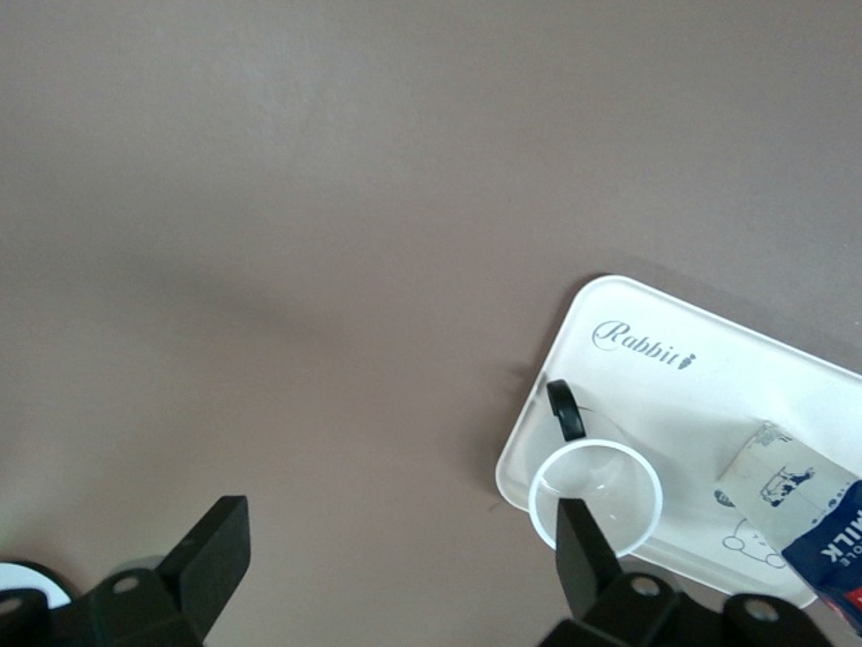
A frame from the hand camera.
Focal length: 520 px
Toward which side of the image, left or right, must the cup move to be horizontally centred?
Left
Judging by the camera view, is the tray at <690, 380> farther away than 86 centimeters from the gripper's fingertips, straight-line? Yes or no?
No
